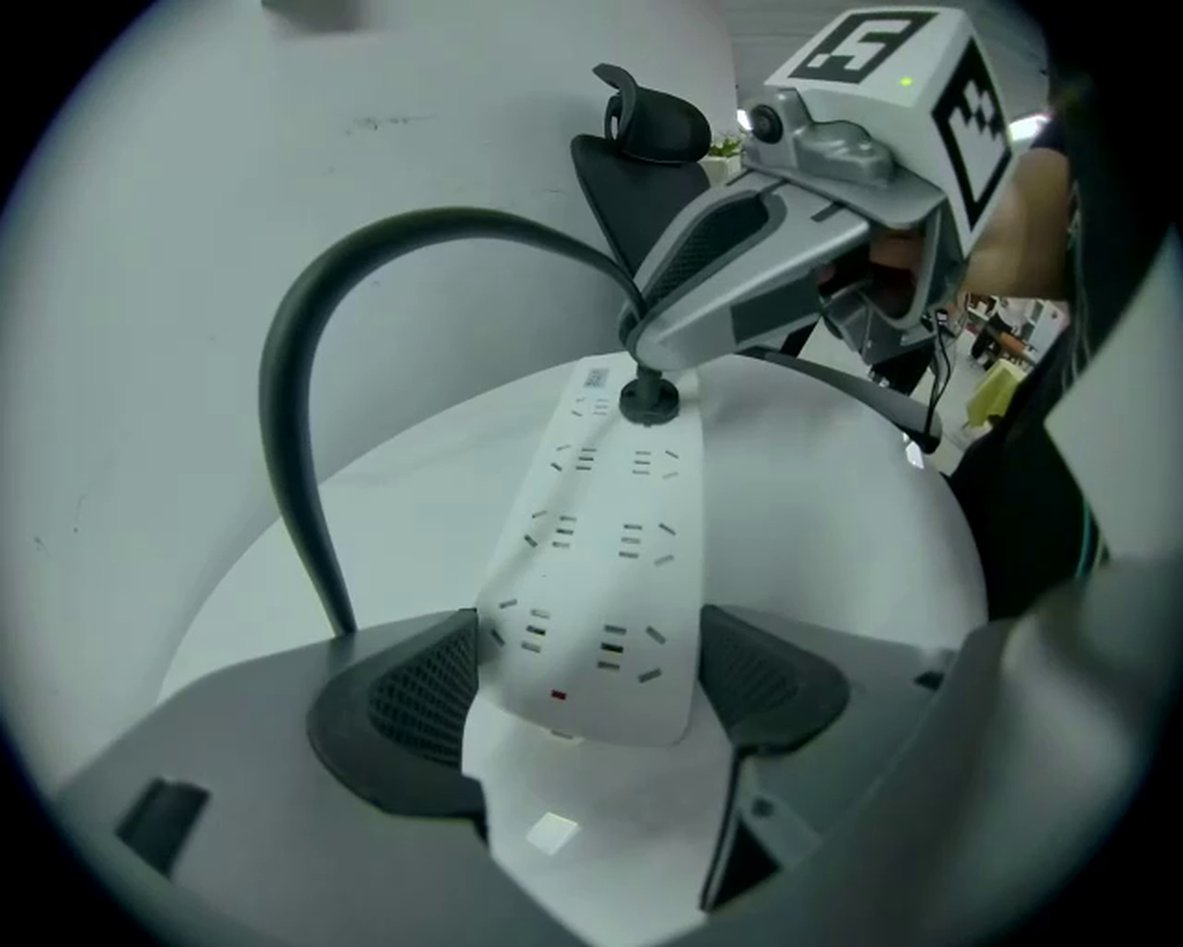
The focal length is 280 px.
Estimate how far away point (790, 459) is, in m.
0.164
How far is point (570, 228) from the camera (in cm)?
41.4
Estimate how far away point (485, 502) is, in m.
0.177
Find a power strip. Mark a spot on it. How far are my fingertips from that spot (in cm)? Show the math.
Where the fingertips would meet: at (613, 602), depth ~ 11.0 cm
Power strip: at (601, 553), depth ~ 12.7 cm
Ahead = object depth - fingertip depth = 12.7 - 11.0 = 1.7 cm
Right of the fingertips ~ -0.5 cm
Down from the fingertips ~ -1.6 cm
Distance = sqrt(ahead**2 + right**2 + down**2) = sqrt(1.7**2 + (-0.5)**2 + (-1.6)**2) = 2.4 cm
